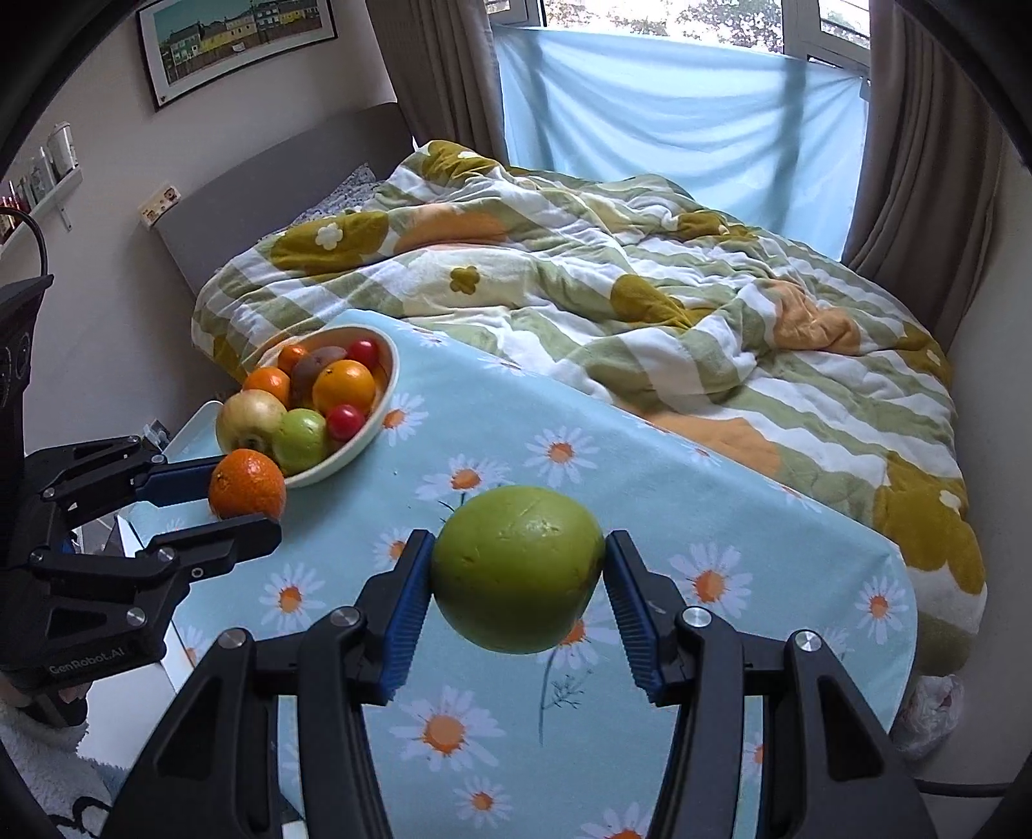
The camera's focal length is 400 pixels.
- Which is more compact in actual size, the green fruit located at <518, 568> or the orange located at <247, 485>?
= orange
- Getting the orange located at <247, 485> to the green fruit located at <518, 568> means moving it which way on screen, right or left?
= right
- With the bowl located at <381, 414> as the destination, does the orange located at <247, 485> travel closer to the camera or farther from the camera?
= farther
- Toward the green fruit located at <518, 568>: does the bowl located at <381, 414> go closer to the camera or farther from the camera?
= closer
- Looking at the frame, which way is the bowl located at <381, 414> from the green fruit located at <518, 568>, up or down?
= up
